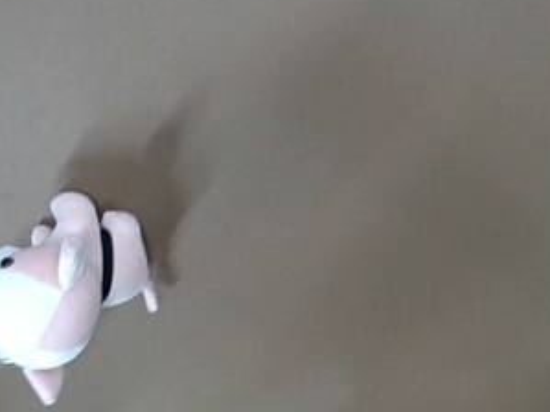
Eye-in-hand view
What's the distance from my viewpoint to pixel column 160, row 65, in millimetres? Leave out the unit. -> 623
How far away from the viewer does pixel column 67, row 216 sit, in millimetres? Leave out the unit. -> 650
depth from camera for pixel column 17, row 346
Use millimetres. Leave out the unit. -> 568
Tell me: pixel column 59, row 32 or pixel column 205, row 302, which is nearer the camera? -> pixel column 59, row 32
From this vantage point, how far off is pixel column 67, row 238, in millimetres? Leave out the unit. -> 590
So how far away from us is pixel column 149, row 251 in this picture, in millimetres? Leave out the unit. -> 718
